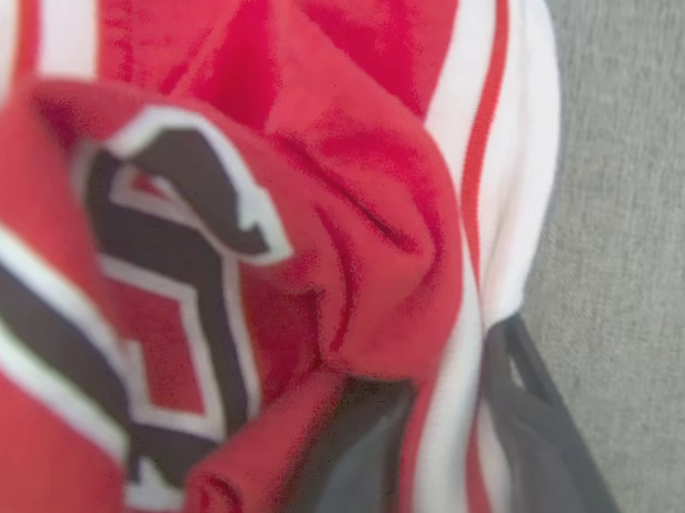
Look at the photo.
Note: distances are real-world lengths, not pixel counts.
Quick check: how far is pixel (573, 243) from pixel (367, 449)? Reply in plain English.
~72 mm
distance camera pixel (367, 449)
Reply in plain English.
Somewhere near 73 mm.
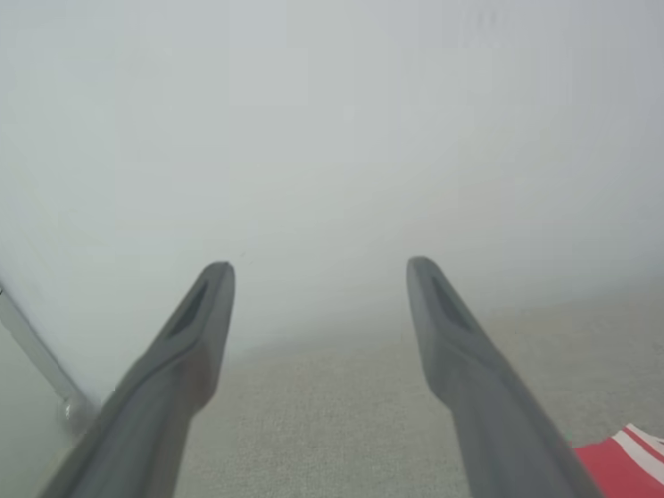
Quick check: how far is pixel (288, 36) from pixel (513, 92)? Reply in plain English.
~245 mm
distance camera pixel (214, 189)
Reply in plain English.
Somewhere near 531 mm.
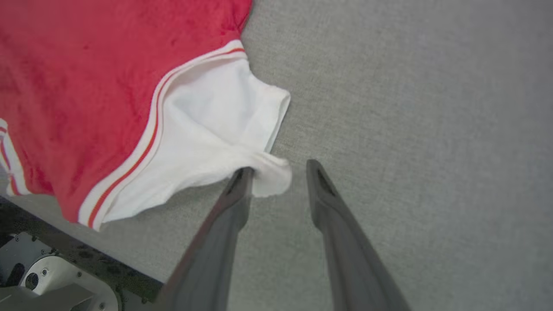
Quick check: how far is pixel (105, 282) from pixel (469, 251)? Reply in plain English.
~261 mm
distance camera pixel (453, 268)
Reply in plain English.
Somewhere near 146 mm.
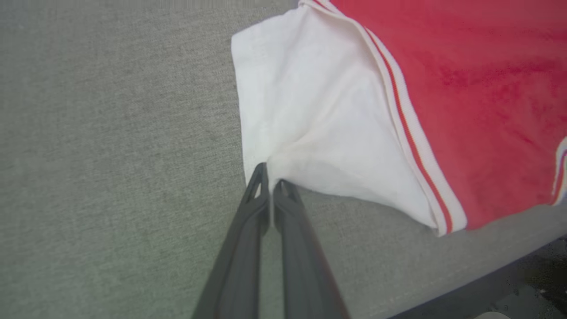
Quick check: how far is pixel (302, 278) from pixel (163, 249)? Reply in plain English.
~88 mm
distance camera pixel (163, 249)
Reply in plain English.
Somewhere near 112 mm.
